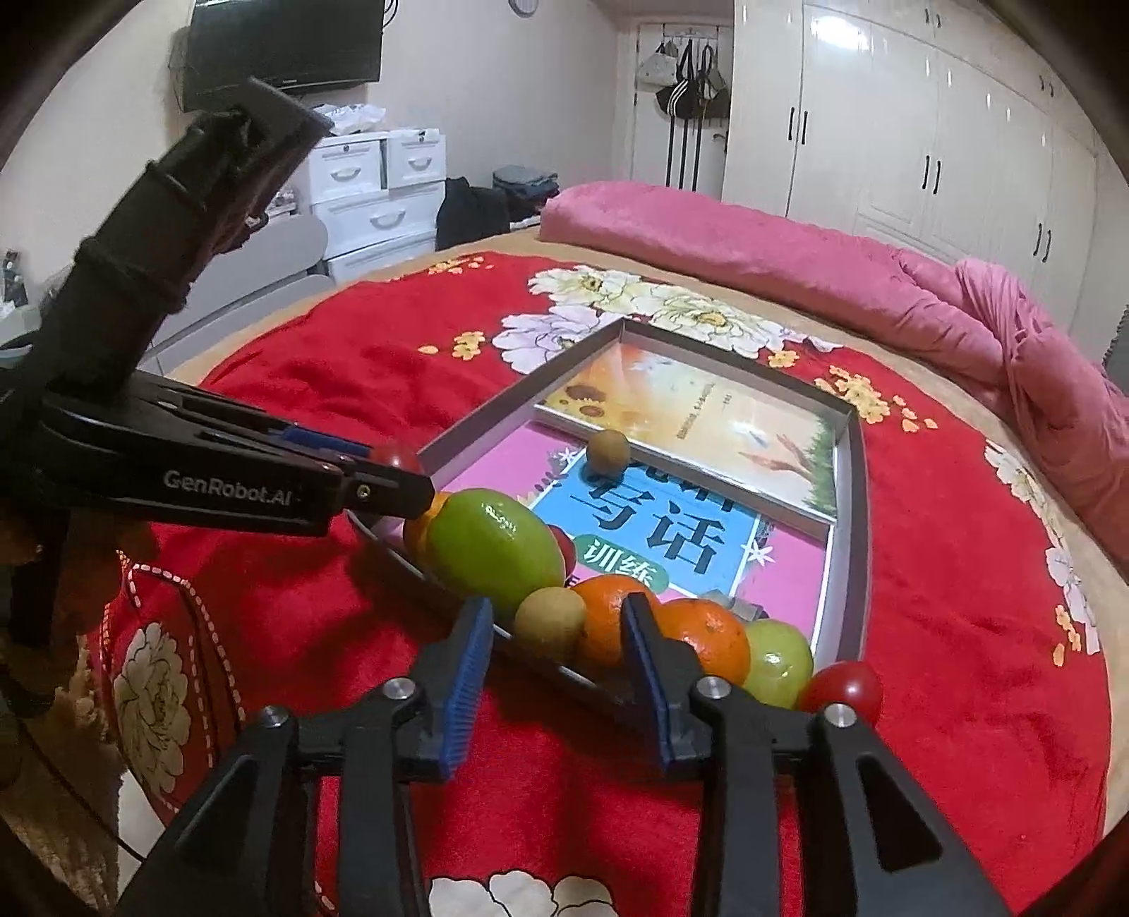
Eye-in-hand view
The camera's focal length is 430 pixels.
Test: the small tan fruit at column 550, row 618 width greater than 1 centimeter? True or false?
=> True
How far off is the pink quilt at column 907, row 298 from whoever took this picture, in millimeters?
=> 480
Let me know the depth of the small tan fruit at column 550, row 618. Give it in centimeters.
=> 13
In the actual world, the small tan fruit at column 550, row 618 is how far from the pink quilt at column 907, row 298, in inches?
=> 30
